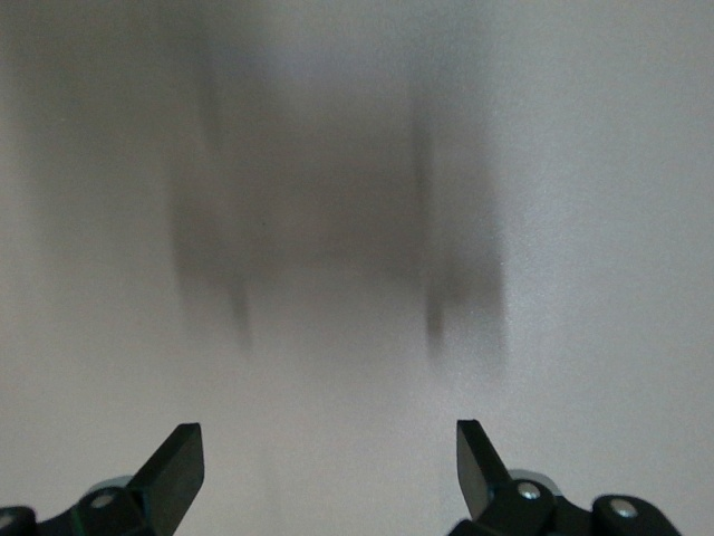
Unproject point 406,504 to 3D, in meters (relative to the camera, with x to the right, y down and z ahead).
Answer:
(0.024, 0.118, 0.216)

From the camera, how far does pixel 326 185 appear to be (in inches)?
7.41

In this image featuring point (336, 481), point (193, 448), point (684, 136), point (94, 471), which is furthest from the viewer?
point (94, 471)

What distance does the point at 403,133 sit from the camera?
0.179 m

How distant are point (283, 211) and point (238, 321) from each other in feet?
0.191

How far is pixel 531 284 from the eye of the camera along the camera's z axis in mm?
184

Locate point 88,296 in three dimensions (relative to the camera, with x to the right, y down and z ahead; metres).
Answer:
(-0.137, 0.014, 0.217)

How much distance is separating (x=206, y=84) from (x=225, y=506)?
0.214 metres

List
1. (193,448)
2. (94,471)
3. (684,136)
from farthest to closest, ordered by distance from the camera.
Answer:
(94,471) > (684,136) > (193,448)

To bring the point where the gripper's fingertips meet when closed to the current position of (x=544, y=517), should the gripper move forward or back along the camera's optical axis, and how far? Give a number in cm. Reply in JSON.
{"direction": "back", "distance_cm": 6.9}

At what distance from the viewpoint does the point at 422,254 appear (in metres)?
0.188

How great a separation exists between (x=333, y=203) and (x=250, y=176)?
0.128 feet

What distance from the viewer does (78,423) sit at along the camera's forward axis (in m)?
0.235

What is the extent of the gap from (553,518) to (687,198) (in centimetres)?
14.0

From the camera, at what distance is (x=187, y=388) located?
22.0 cm

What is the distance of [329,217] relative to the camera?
0.191 meters

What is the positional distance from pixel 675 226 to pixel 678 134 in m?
0.035

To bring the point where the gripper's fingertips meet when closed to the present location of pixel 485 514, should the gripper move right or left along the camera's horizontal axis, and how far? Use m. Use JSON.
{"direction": "right", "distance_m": 0.038}

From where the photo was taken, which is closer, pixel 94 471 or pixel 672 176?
pixel 672 176

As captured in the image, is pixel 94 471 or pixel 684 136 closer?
pixel 684 136

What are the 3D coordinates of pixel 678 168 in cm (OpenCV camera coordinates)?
(12.4, -4.0, 16.6)

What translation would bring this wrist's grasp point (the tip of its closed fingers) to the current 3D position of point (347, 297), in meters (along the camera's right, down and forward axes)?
(0.005, -0.047, 0.033)

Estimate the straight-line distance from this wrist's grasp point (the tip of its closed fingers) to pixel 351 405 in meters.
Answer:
0.046

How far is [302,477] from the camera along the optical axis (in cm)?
22.1

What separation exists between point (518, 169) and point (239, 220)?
12.3 centimetres

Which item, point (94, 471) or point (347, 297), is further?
point (94, 471)

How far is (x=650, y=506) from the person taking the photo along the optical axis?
0.313ft
